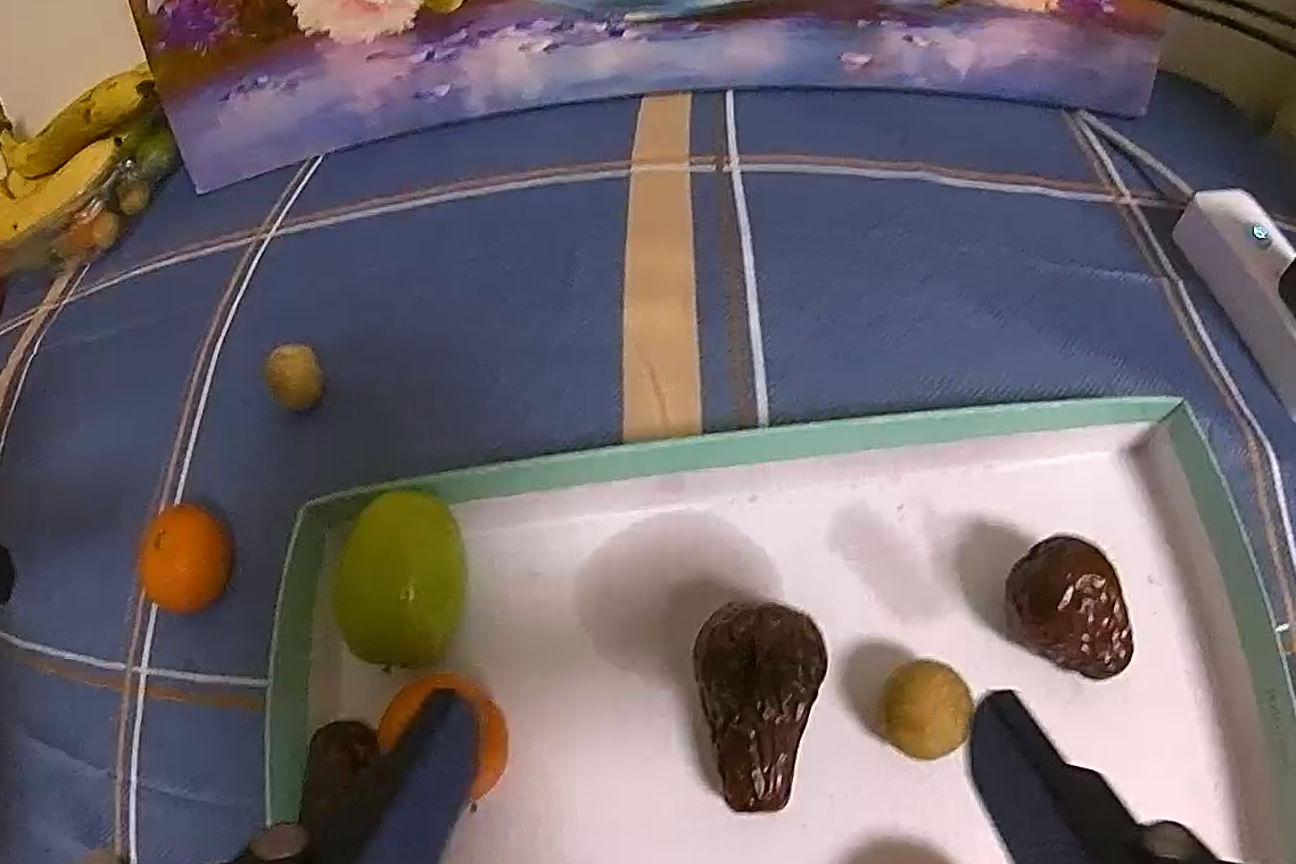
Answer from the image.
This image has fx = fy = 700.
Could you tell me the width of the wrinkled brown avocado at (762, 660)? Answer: I'd say 2.7 cm.
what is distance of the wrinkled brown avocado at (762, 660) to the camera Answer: That's 16.2 cm.
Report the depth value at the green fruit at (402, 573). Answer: The depth is 16.9 cm.
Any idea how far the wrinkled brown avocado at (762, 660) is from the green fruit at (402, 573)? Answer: They're about 9.5 cm apart.
